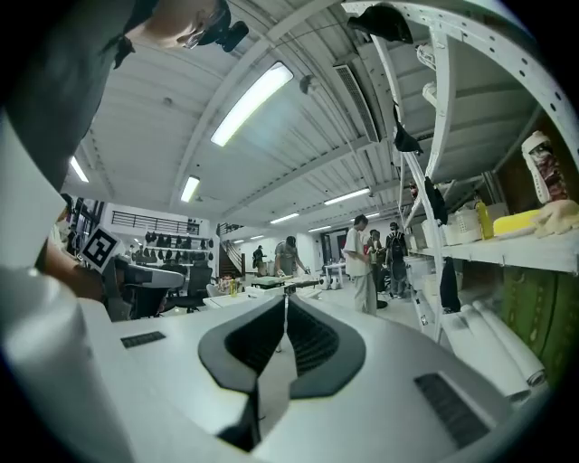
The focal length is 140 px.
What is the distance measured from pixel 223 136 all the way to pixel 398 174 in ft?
8.205

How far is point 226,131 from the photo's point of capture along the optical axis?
1.277 m

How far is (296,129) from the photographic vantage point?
1.737m

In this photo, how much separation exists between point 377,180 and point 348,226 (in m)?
2.104

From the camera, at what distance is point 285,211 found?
15.918ft

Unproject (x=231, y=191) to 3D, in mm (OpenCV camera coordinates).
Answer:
(-1491, -973, 3264)

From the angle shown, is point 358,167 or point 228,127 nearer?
point 228,127

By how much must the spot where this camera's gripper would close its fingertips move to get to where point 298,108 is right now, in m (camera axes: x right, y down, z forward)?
(0.116, -1.594, 1.303)

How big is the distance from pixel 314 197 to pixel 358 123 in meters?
2.477

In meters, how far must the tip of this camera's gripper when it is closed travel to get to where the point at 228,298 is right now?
1.057

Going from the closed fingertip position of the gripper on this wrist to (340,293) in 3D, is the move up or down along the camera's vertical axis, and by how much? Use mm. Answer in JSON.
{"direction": "down", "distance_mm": 1708}

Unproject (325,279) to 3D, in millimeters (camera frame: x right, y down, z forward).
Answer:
(1145, 1626, 4162)

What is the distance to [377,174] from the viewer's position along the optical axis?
2868 millimetres

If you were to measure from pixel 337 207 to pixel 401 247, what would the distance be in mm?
2547

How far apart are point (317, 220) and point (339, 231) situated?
959 mm

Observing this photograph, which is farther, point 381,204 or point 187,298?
point 381,204

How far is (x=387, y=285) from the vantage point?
310.1 centimetres

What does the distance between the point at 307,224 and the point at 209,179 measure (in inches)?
142.53

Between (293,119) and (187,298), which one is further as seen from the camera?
(187,298)

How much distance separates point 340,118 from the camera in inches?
60.49

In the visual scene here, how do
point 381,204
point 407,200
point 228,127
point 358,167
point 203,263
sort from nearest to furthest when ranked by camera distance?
point 228,127
point 407,200
point 203,263
point 358,167
point 381,204

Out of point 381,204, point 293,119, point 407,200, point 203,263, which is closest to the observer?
point 293,119

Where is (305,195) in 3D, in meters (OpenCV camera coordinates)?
(0.451, -0.963, 3.831)

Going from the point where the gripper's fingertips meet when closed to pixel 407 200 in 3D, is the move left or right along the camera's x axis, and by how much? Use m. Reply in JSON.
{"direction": "right", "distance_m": 1.979}

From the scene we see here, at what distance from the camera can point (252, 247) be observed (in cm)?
576.0

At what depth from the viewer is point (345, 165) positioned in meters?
2.588

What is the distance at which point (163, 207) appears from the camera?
3264 millimetres
